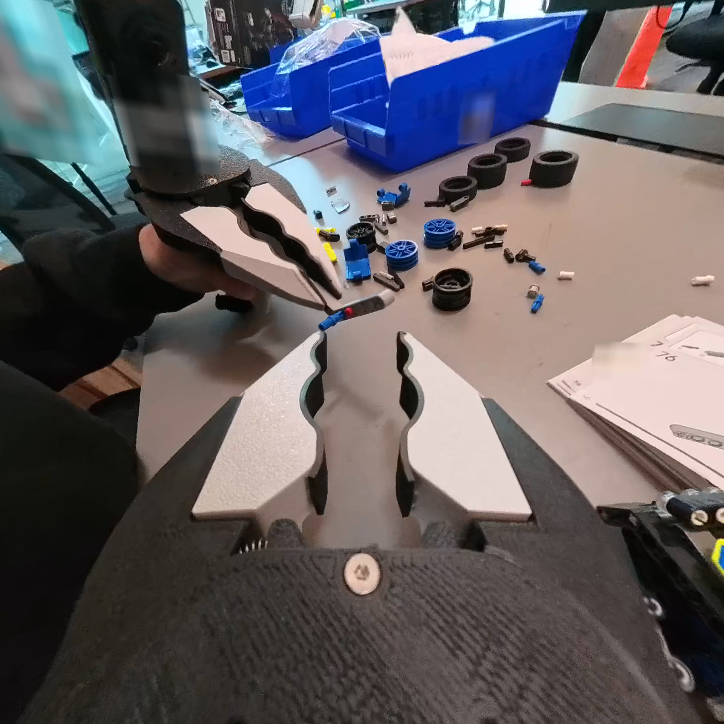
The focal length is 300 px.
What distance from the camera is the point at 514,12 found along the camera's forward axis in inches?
155.79

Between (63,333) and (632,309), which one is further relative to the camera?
(63,333)

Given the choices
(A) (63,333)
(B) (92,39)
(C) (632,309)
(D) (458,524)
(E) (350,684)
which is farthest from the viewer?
(A) (63,333)

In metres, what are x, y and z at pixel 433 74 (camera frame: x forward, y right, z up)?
(0.358, 0.085, 0.339)

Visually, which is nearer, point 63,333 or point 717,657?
point 717,657

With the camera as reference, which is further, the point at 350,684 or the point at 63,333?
the point at 63,333

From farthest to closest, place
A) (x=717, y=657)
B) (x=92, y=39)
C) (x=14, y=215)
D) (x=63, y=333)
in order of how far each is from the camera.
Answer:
(x=14, y=215), (x=63, y=333), (x=92, y=39), (x=717, y=657)

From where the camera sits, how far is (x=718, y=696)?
0.10 meters

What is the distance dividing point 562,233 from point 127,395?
0.44 metres

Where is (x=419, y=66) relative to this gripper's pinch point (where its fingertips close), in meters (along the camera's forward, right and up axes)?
(0.289, 0.084, 0.416)

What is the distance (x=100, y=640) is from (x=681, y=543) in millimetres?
160

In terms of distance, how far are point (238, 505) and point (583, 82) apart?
3003 mm

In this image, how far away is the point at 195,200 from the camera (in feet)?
0.62

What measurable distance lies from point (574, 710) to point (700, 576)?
0.334 feet

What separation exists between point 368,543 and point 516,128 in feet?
1.93

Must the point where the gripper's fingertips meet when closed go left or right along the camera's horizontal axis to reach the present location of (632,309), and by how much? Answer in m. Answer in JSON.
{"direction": "right", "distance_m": 0.189}

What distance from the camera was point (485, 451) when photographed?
0.247 feet

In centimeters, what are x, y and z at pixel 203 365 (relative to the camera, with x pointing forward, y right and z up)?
(25.5, -13.3, -0.3)

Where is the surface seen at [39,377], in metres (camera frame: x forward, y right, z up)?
(0.250, -0.265, -0.013)

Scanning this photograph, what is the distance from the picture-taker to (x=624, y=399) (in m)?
0.16

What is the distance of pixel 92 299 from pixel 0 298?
0.193 ft

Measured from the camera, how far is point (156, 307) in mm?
261

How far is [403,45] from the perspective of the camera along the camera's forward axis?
0.45 m

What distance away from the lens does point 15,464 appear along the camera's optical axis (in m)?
0.14

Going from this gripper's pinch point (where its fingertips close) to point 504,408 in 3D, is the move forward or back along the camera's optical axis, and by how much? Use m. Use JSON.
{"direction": "forward", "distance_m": 0.031}

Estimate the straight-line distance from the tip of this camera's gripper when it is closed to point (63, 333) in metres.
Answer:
0.26

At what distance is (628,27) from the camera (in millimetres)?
1822
